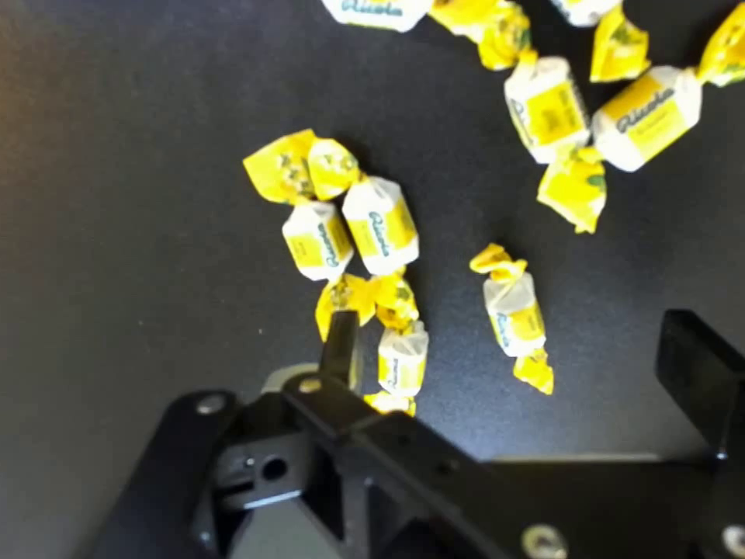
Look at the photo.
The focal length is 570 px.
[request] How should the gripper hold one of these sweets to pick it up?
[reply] Gently, around the middle of the wrapper.
[request] Before the grasp: does the yellow-and-white wrapped candy located at x=515, y=317 fit within a 3 cm grip aperture? Reply YES or NO.
[reply] YES
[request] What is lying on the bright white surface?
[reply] The surface is dark, not white; wrapped candies are on it.
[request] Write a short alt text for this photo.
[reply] Wrapped Ricola candies lie scattered on a dark surface near a black gripper.
